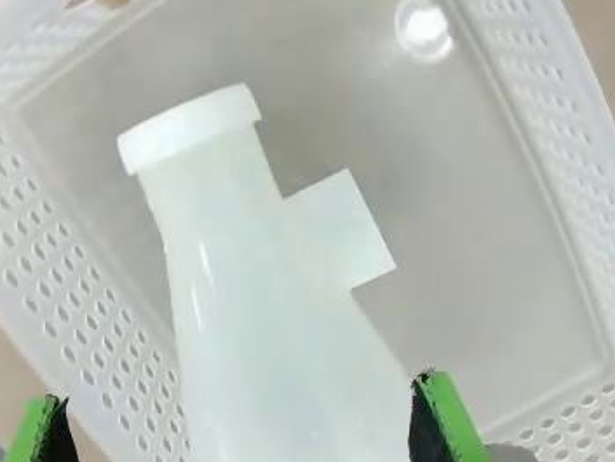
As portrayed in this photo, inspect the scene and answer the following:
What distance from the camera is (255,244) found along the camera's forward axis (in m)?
0.211

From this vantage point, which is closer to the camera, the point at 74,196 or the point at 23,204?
the point at 23,204

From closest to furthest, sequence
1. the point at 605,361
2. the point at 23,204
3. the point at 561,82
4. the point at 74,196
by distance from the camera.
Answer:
the point at 561,82, the point at 23,204, the point at 74,196, the point at 605,361

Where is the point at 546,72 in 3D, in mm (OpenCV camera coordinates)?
(83, -53, 202)

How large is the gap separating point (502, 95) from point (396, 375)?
0.121 metres

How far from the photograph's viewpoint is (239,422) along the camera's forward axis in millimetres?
207

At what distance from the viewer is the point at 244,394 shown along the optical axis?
0.678 feet

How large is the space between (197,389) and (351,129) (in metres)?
0.119

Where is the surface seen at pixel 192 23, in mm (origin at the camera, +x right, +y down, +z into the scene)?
(-44, -83, 240)

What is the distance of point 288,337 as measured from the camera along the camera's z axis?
21.1 cm

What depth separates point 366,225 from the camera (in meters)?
0.270

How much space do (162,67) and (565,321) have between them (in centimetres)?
21.9

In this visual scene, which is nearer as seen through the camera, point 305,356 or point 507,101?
point 305,356

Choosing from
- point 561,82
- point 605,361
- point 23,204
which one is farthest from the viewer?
point 605,361

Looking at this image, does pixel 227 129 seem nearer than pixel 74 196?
Yes

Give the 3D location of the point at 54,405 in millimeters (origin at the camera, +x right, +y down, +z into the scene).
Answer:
(-54, 38, 126)

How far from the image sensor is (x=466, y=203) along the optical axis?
268 mm

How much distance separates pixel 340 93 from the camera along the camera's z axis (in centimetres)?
25.1

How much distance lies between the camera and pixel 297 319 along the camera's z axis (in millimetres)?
213

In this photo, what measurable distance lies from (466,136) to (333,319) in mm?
97

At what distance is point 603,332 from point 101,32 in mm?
267

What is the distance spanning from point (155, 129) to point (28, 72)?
0.210ft

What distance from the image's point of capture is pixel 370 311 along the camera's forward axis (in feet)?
0.934
